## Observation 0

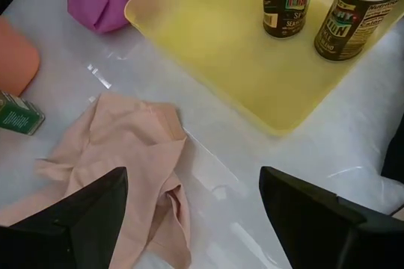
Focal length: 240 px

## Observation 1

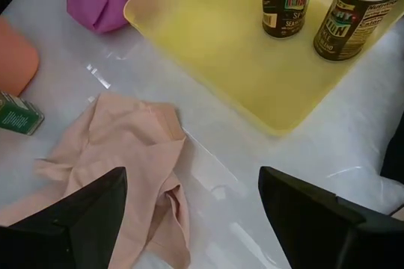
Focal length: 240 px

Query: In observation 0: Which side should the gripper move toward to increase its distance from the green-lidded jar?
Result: right
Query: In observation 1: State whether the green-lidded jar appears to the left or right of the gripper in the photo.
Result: left
